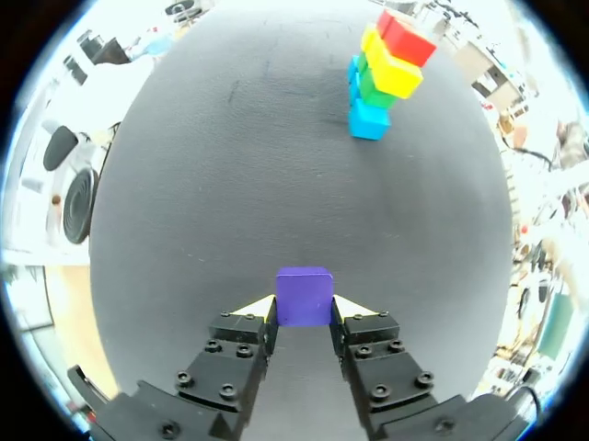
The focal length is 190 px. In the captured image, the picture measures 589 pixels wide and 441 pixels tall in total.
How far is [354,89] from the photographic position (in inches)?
6.66

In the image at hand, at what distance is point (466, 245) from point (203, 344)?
12.68 inches

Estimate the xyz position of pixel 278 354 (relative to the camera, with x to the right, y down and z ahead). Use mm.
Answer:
(-23, 121, 151)

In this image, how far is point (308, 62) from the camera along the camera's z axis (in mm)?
193

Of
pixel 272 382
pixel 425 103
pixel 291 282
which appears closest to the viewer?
pixel 291 282

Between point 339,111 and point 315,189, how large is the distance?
0.324 feet

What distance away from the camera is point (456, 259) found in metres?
0.18

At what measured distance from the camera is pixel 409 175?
18.5cm

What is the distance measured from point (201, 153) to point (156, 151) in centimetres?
6.4

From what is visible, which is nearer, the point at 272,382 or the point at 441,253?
the point at 272,382

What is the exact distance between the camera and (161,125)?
164 millimetres

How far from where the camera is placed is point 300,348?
0.503 ft

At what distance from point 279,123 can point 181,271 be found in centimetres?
17.3

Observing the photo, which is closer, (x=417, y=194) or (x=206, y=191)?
(x=206, y=191)

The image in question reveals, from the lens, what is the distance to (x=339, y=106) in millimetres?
186

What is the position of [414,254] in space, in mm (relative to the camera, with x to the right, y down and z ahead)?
(114, 30, 175)

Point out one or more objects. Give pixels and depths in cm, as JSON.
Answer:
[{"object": "small purple cube", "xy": [305, 296], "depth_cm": 10.1}]

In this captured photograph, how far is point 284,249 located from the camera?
16.3 cm
